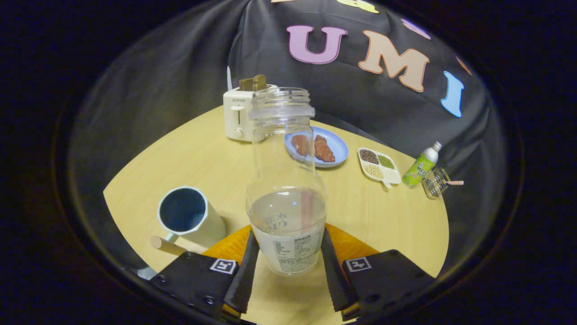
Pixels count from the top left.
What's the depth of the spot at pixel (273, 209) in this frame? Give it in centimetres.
8.9 cm, roughly.

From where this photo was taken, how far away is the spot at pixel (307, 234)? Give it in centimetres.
The spot at pixel (307, 234) sits about 9.3 cm away.

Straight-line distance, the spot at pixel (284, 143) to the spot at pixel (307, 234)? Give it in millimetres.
Estimated: 72 mm.

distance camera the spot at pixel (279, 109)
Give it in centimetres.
It's about 8.0 cm away.

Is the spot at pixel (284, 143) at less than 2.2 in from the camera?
No.

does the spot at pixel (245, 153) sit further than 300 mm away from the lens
Yes.

